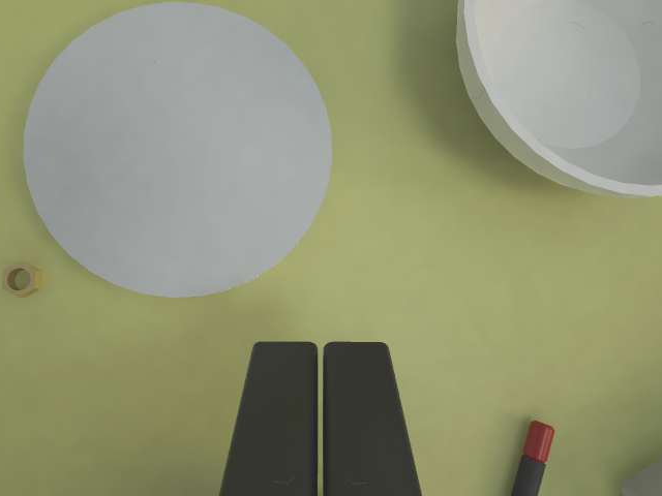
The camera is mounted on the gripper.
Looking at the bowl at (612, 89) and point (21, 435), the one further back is the bowl at (612, 89).
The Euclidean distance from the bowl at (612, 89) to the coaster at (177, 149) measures 154 millimeters.
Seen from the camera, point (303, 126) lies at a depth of 175 millimeters.
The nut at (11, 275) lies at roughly 159 millimeters from the camera.
